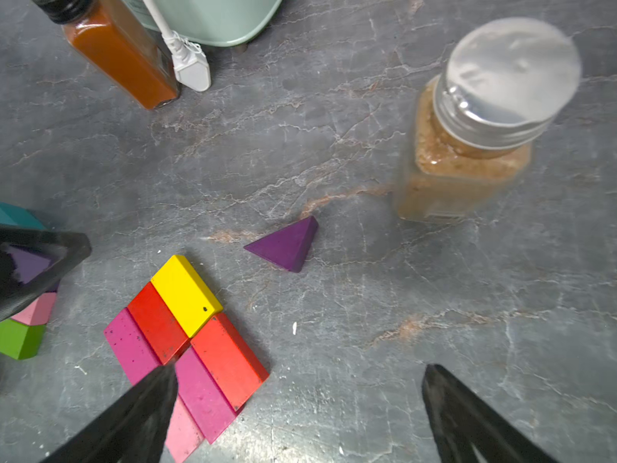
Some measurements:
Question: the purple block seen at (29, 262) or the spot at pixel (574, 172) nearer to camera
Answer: spot at pixel (574, 172)

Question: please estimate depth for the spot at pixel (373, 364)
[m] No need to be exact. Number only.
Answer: 0.19

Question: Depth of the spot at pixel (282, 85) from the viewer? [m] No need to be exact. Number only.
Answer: 0.25

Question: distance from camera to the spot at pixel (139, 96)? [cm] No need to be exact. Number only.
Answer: 25

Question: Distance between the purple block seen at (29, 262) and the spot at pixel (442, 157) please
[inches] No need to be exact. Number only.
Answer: 14

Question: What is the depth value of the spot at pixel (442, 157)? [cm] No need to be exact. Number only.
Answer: 12

